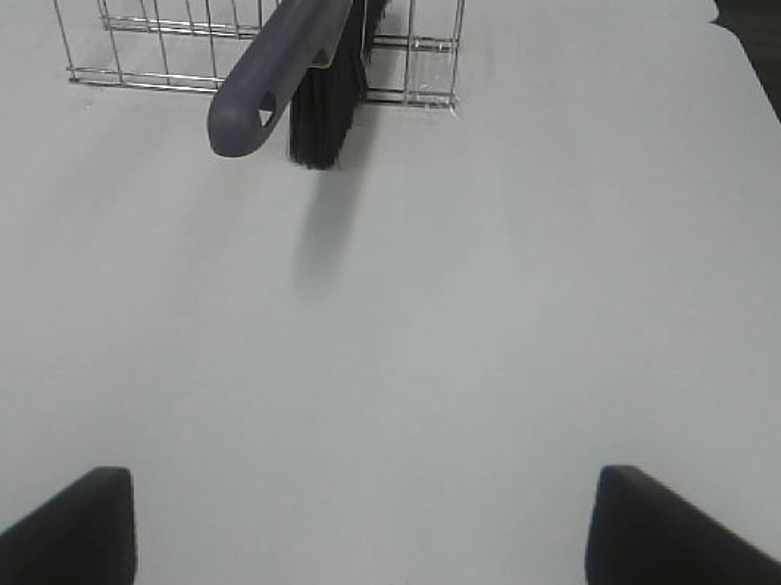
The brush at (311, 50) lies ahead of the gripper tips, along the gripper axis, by 36.4 centimeters.
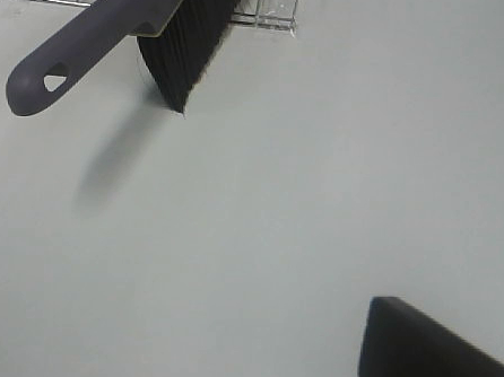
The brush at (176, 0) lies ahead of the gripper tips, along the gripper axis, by 37.6 centimeters.
